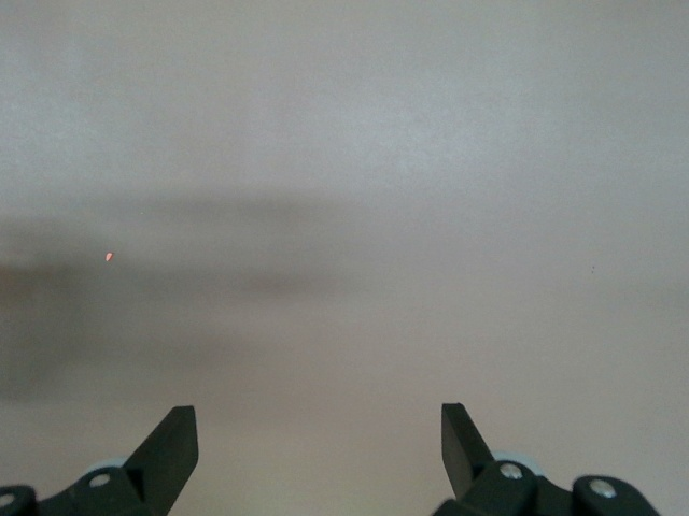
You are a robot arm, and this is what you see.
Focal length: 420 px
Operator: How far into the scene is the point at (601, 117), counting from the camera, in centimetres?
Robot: 51.9 centimetres
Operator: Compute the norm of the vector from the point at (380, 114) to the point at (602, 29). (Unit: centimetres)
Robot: 28.4 centimetres
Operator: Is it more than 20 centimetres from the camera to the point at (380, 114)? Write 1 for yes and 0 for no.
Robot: 1
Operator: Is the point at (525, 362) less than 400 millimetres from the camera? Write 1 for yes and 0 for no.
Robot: 0
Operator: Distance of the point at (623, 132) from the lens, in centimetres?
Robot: 52.3 centimetres
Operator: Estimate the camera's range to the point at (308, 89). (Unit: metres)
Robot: 0.512 metres
